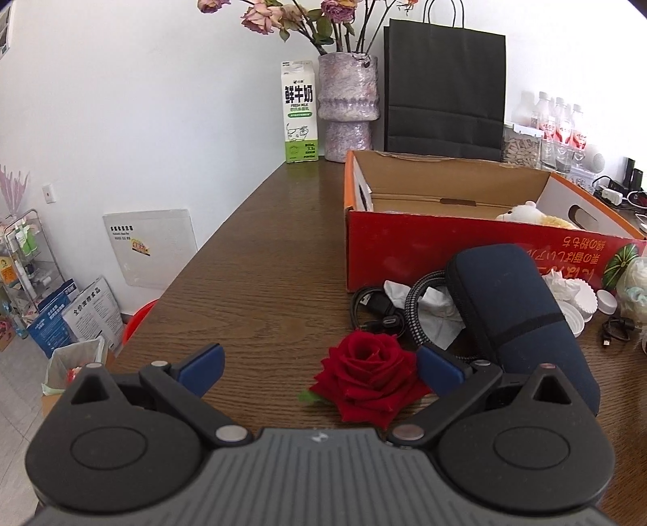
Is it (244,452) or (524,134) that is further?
(524,134)

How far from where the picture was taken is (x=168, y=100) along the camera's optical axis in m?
0.678

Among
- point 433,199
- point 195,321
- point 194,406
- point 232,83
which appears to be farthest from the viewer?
point 232,83

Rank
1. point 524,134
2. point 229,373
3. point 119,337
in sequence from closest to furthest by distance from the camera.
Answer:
1. point 229,373
2. point 524,134
3. point 119,337

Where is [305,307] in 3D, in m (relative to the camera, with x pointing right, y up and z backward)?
(-0.012, -0.029, -0.234)

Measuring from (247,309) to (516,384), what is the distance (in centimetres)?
19.7

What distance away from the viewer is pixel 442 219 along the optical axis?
0.636ft

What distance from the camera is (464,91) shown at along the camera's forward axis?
0.487 m

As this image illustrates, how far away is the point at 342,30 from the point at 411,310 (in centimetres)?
55.8

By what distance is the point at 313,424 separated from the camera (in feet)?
0.494

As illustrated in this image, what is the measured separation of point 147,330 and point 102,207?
3.331 ft

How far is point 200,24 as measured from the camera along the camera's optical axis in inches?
21.57

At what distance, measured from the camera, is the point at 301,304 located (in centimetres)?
23.7

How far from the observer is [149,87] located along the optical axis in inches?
25.80

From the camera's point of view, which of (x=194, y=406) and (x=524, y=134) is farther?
(x=524, y=134)

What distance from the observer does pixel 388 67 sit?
0.496 m

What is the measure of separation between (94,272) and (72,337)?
1.089 ft

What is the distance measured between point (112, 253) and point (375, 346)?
124.3 centimetres

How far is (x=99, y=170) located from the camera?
824mm

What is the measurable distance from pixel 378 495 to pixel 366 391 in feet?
0.324

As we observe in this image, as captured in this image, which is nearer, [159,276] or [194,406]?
[194,406]

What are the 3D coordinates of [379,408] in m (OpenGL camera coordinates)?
(0.028, -0.066, -0.133)

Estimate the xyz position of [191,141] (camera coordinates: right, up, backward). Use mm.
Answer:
(-365, 364, -744)
